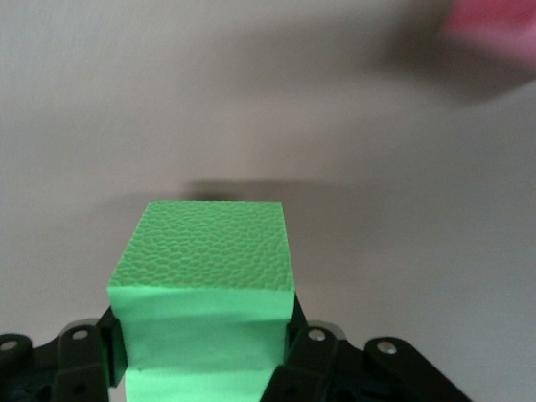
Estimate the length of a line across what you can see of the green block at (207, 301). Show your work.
Real size ≈ 6.0 cm
Edge pixels: (110, 301), (292, 301)
Size in pixels = 292 - 110 = 182 px
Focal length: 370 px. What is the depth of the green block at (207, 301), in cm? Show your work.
Distance from the camera = focal length · real size / size in pixels = 370 · 6.0 / 182 = 12.2 cm
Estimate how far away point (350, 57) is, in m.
0.174
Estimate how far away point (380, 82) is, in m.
0.178
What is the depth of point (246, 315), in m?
0.123
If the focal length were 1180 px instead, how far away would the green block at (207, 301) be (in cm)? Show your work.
Distance from the camera = focal length · real size / size in pixels = 1180 · 6.0 / 182 = 38.9 cm
